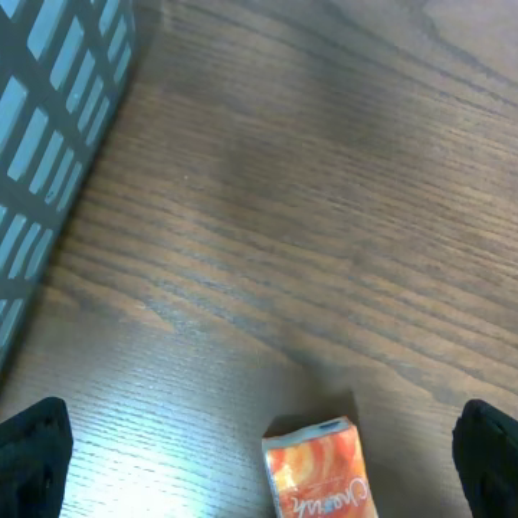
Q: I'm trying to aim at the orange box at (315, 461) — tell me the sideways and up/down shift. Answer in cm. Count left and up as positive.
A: (-3, -13)
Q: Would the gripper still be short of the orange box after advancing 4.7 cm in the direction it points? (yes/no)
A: Yes
